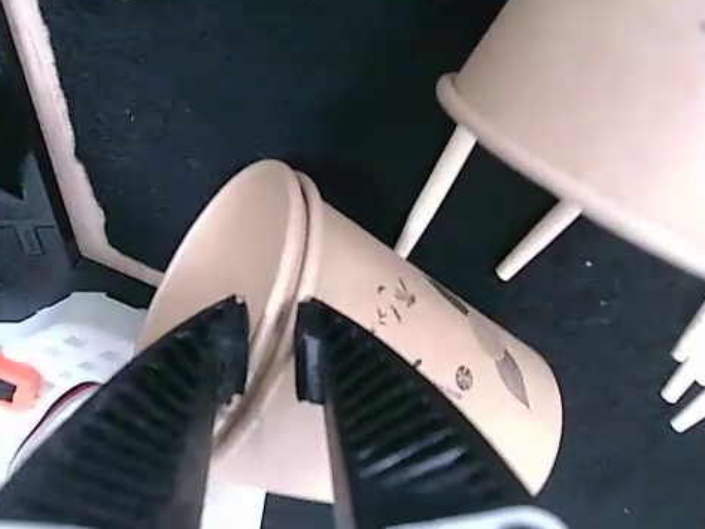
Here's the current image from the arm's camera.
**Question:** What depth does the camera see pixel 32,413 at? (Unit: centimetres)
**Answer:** 19.8 cm

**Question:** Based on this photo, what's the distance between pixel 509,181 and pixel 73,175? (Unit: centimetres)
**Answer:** 11.2 cm

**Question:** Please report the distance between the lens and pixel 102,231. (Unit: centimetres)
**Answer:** 18.5 cm

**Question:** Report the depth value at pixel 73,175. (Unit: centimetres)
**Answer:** 17.4 cm

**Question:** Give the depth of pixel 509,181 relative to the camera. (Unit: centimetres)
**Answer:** 16.8 cm

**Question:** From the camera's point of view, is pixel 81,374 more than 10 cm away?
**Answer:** Yes

